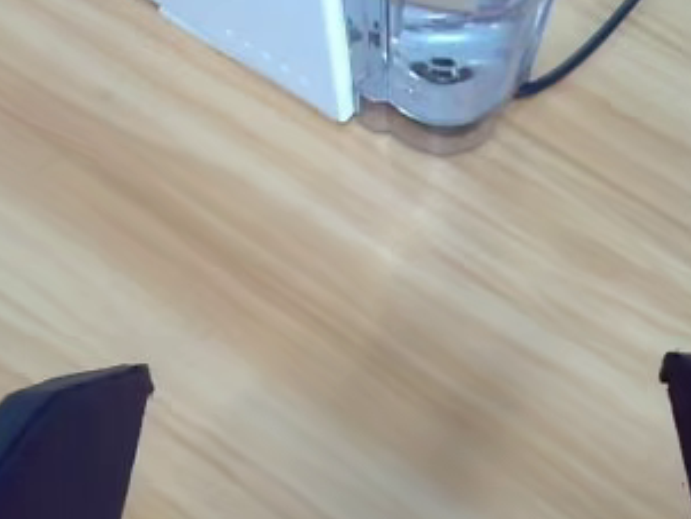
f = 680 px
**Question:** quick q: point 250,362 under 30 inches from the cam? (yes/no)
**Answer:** Yes.

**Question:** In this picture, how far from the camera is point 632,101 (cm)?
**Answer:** About 37.5 centimeters.

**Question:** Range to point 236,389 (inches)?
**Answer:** About 12.9 inches.

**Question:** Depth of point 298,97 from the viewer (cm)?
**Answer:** About 38.5 centimeters.

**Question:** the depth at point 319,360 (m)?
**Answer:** About 0.331 meters.

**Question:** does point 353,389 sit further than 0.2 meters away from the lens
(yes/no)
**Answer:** Yes.

